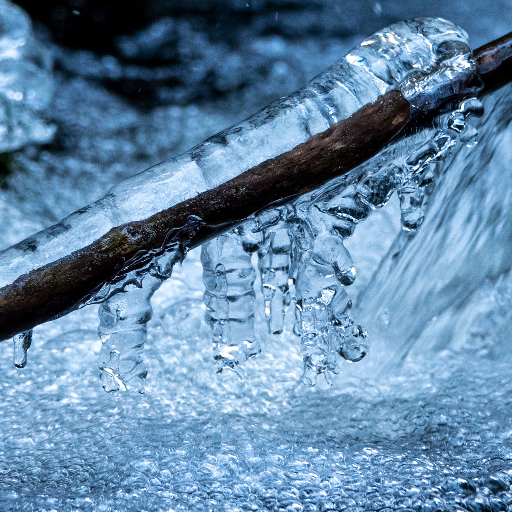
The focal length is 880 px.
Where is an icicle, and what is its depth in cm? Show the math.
Pixel: (323, 287)
Endpoints: (313, 385), (325, 205)
Apparent size = √((325 − 313)² + (385 − 205)²) = 180 px
Actual size ≈ 8.8 cm
Distance from the camera = focal length × actual size / apparent size = 880 × 8.8 / 180 = 43.0 cm
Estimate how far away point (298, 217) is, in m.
0.41
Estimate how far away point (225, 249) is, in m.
0.42
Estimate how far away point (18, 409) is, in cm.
45.4
